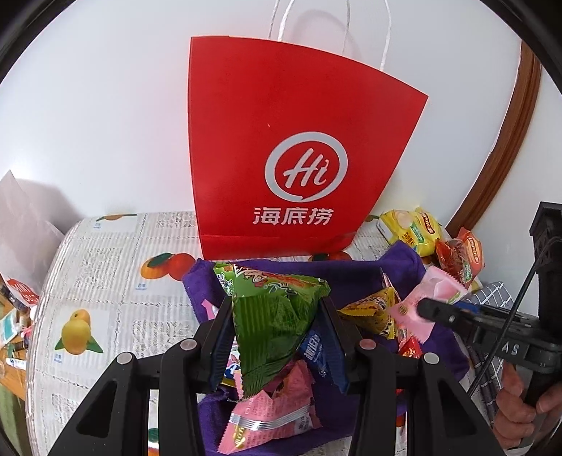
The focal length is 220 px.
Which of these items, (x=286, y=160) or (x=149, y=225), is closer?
(x=286, y=160)

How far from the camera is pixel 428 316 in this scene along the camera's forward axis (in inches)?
5.60

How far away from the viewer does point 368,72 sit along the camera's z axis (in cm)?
14.3

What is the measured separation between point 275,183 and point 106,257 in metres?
0.28

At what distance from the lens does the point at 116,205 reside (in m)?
0.32

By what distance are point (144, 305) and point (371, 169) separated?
313mm

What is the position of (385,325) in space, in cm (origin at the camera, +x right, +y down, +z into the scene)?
(12.8, 11.5, 22.8)

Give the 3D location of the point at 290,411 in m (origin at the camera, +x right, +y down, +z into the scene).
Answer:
(0.008, 0.148, 0.135)

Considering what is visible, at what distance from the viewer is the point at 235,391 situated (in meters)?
0.16

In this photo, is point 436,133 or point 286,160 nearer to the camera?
point 286,160

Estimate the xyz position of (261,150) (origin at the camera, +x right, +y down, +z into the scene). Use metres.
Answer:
(-0.017, -0.069, 0.189)

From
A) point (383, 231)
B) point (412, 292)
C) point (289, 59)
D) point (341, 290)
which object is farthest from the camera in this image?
point (383, 231)

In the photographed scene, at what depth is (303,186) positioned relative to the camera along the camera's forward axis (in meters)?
0.23

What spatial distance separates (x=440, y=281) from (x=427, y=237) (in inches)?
9.62

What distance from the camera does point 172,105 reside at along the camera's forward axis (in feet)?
0.79

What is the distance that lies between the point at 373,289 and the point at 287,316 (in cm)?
24.1

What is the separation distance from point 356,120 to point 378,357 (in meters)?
0.19

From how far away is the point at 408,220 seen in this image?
37.2 cm

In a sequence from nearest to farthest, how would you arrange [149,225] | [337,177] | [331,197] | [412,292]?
[412,292], [337,177], [331,197], [149,225]

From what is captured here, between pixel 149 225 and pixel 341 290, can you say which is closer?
pixel 341 290

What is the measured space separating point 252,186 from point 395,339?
26.4 cm

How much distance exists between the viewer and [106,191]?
29.4cm

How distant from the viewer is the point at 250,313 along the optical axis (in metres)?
0.09
